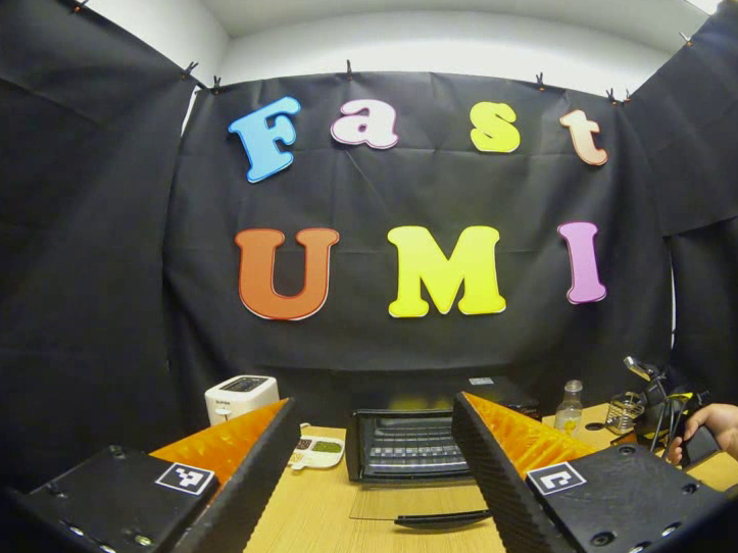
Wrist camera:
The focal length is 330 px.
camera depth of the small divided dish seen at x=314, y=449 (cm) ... 63
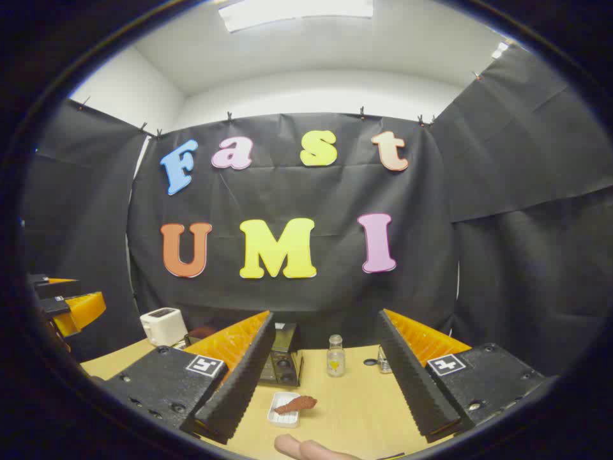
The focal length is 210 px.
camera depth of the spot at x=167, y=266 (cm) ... 86
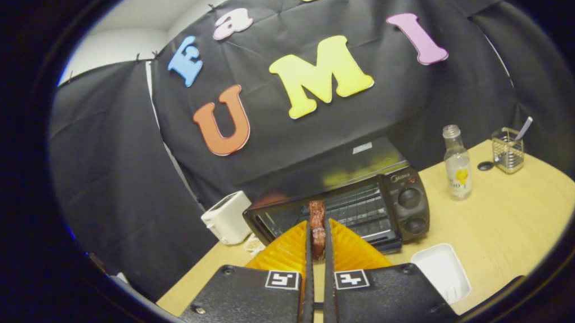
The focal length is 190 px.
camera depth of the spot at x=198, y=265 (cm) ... 55
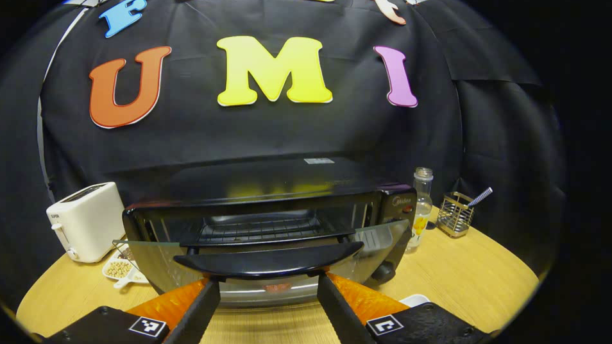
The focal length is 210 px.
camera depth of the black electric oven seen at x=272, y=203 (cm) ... 18
